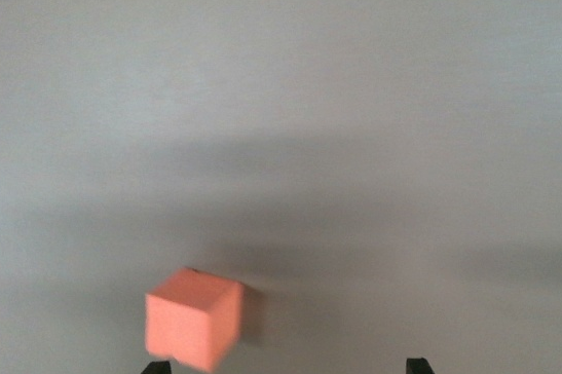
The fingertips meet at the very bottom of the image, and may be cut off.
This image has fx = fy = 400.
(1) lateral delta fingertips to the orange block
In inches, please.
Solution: left 3.4
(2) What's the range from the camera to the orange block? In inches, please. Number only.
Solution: 12.6
